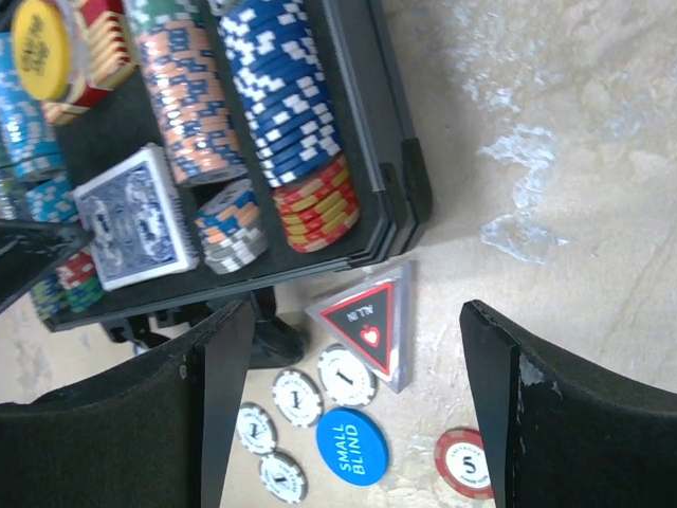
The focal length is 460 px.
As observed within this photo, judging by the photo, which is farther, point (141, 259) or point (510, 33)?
point (141, 259)

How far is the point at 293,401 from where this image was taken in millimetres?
300

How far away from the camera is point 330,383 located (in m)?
0.280

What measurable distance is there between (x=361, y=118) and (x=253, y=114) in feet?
0.146

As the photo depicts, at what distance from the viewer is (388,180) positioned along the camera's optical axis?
17.9cm

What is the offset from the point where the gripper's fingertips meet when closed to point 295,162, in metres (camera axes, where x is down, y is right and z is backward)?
(-0.053, -0.022, -0.032)

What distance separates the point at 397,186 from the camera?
183mm

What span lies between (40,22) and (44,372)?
16.05 inches

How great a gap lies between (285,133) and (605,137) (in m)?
0.126

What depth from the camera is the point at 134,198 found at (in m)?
0.254

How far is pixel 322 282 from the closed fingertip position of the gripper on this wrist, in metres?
0.121

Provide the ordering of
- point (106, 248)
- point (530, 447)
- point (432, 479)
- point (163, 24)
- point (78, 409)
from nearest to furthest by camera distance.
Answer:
1. point (78, 409)
2. point (530, 447)
3. point (163, 24)
4. point (432, 479)
5. point (106, 248)

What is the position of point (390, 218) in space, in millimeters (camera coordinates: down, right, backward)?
(-14, 20, -177)

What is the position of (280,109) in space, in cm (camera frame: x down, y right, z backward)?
(-5.5, -2.2, -17.9)

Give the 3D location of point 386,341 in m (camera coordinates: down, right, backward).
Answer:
(0.046, 0.026, -0.242)

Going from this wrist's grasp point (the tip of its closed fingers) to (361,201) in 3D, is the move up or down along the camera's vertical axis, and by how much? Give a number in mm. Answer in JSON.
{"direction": "up", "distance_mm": 39}

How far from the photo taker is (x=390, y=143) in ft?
0.615

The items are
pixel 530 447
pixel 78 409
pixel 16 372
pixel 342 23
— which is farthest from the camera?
pixel 16 372

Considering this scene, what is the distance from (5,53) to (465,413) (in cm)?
34.8

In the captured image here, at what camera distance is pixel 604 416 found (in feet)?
0.200

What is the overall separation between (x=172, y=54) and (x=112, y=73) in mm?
58

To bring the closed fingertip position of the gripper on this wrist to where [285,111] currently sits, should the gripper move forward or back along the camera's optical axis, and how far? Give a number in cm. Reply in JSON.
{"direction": "forward", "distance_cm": 2.9}

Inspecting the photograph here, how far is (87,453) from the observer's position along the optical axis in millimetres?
61

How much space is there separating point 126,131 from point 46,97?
44 millimetres

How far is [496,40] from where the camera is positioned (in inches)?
7.53

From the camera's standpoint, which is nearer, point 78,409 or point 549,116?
point 78,409
